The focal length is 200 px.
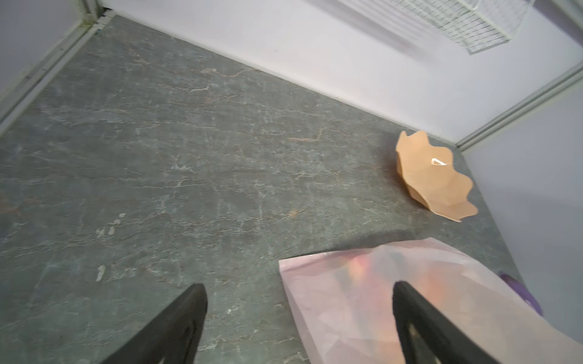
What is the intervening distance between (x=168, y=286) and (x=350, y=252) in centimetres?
28.2

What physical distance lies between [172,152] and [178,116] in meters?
0.076

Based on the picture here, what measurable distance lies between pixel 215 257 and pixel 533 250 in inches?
32.91

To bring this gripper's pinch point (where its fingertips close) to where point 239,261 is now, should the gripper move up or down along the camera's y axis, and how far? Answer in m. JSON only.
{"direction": "down", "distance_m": 0.066}

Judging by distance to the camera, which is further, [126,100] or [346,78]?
[346,78]

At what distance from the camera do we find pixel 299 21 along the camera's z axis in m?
0.486

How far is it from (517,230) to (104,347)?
953mm

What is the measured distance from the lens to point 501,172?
0.675m

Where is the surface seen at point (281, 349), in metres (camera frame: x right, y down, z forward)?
(-0.017, 0.219, 0.281)

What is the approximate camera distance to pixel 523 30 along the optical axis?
1.636 feet

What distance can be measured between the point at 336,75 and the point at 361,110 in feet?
0.414

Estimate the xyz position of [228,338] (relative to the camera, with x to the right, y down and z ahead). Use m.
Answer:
(-0.085, 0.192, 0.264)

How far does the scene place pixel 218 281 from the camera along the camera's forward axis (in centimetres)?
28.8

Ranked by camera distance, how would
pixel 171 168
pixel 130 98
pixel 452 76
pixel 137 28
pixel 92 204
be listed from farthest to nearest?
pixel 452 76
pixel 137 28
pixel 130 98
pixel 171 168
pixel 92 204

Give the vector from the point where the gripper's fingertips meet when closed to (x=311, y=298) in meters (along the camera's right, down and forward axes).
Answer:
(0.024, 0.099, 0.180)

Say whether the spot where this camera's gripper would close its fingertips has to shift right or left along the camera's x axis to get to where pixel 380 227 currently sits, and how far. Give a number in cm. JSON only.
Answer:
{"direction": "right", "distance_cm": 19.1}

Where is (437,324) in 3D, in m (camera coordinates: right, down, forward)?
(0.049, 0.046, 0.069)

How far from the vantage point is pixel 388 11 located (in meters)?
0.470

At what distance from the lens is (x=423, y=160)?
59.7 cm

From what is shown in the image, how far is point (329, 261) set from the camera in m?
0.343

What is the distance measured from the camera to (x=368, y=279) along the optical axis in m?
0.306

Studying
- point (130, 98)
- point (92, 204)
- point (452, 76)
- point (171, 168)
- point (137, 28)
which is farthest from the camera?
point (452, 76)

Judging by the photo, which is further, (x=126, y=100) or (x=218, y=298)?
(x=126, y=100)

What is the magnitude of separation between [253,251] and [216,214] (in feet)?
0.269

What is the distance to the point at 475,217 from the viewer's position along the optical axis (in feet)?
2.023

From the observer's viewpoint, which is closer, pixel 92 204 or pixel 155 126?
pixel 92 204

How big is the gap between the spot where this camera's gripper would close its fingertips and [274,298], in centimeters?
24.3
